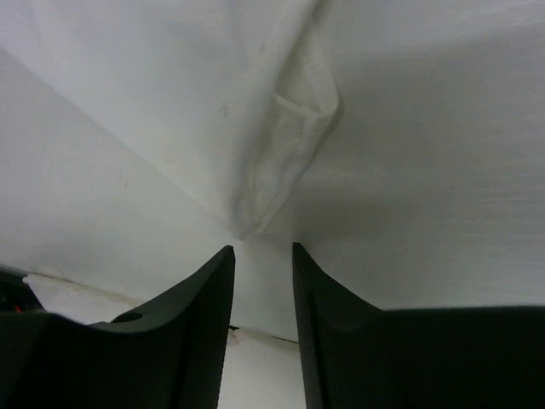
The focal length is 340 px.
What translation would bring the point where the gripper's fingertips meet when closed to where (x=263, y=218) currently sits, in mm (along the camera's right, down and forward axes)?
(0, -14, 4)

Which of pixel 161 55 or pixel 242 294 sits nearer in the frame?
pixel 161 55

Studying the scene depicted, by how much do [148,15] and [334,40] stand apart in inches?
3.10

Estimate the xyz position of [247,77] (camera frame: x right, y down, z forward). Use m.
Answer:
(-0.010, -0.048, 0.124)

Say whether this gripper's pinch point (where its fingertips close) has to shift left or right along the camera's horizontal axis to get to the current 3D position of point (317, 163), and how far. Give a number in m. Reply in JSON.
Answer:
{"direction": "right", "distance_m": 0.021}

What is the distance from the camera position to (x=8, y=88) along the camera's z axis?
206 millimetres

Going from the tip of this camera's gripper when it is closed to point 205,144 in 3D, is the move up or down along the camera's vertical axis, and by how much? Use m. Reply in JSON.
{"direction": "up", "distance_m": 0.047}

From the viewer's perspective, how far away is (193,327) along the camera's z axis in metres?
0.07

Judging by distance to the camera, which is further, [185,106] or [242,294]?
[242,294]

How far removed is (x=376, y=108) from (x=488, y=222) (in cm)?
5.2

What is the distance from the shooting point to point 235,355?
8.29 inches

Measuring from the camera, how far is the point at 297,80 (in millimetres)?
116

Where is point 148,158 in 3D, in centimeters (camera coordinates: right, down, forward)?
(-6.5, -2.6, 17.2)

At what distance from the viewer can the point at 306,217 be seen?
0.14 meters

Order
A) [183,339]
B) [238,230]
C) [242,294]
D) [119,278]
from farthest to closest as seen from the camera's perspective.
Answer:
[119,278] > [242,294] > [238,230] > [183,339]

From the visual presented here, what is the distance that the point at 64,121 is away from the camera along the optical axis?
194 mm

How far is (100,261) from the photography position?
10.04 inches

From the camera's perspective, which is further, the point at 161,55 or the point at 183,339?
the point at 161,55

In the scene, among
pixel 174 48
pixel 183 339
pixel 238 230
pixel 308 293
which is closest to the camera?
pixel 183 339

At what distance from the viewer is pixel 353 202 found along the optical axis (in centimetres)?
12.8

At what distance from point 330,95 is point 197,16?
0.06 metres

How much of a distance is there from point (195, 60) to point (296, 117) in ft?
0.16

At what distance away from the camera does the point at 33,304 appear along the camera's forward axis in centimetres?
35.9

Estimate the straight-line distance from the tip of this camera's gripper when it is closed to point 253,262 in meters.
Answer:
0.02

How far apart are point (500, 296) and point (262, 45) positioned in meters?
0.12

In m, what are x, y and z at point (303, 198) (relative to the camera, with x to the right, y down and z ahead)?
(0.012, -0.004, 0.138)

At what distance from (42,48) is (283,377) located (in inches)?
8.69
